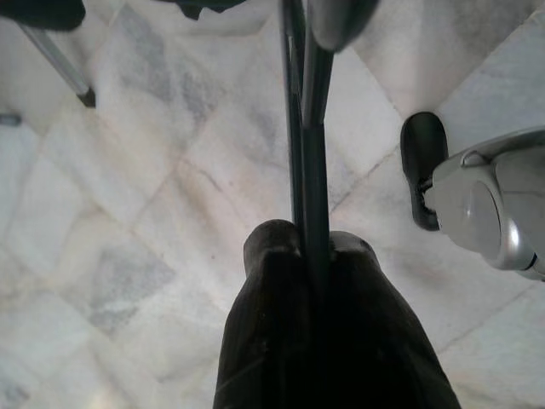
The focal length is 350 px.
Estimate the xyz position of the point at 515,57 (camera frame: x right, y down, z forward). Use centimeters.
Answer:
(36.7, -22.6, 52.4)

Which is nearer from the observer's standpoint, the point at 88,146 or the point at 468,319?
the point at 468,319

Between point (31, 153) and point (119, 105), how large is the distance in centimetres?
25.2

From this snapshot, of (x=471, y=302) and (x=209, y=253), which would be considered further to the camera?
(x=209, y=253)

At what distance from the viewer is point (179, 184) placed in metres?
0.686

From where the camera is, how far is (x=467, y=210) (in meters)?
0.293

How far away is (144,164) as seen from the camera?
0.694 metres

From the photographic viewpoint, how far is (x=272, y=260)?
7.1 cm

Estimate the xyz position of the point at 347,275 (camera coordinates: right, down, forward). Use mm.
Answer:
(14, 14, 69)

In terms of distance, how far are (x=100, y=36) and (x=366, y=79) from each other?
0.510 m

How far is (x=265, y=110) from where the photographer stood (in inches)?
24.46

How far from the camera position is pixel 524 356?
0.602 metres

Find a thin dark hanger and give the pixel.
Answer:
[305, 129]

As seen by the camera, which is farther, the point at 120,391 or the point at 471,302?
the point at 120,391

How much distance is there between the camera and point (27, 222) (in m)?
0.792

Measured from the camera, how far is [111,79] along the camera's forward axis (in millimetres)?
671

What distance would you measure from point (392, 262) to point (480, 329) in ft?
0.633

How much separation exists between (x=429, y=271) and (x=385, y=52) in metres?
0.382
